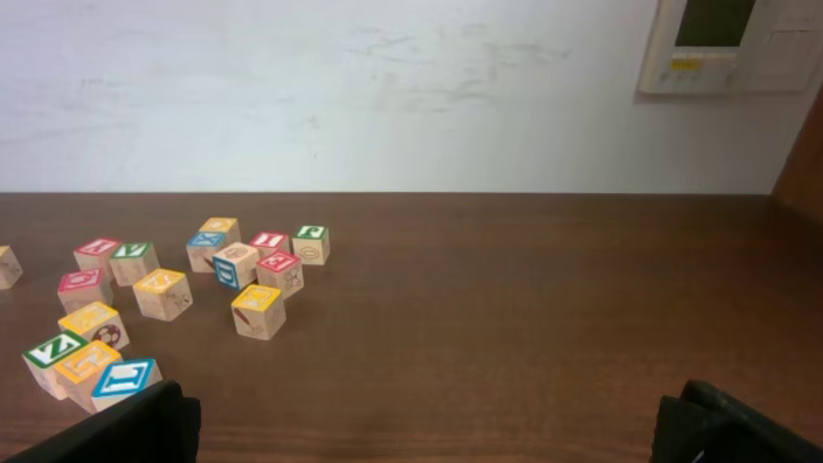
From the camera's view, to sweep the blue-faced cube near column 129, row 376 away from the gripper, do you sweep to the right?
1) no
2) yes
1)
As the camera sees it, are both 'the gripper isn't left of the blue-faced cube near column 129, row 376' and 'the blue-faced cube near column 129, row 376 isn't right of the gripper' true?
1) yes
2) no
1)
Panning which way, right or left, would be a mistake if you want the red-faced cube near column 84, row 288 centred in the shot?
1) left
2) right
2)
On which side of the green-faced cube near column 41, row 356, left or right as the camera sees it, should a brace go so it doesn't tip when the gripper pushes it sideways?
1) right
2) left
2)
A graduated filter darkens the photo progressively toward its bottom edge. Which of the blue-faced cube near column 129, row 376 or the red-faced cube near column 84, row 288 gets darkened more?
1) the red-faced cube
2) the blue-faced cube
2)
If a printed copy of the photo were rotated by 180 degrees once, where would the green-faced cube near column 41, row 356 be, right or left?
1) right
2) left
1)
